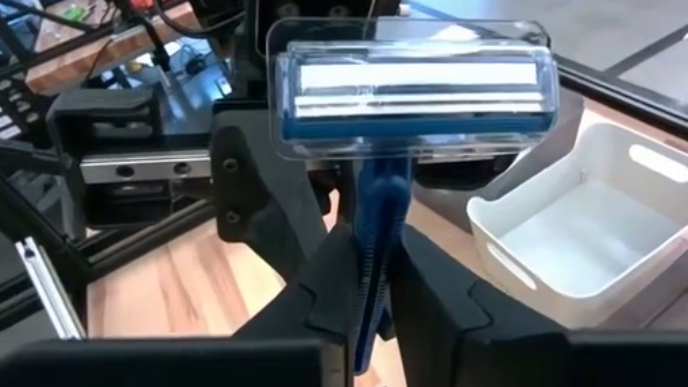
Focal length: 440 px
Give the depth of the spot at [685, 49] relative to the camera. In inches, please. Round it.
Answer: 85 in
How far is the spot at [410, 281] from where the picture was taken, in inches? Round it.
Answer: 3 in
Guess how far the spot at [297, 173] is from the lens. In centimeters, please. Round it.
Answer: 15 cm
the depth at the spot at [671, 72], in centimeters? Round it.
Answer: 207 cm
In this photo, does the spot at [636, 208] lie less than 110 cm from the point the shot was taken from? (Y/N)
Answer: Y
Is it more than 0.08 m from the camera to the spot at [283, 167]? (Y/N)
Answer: Y
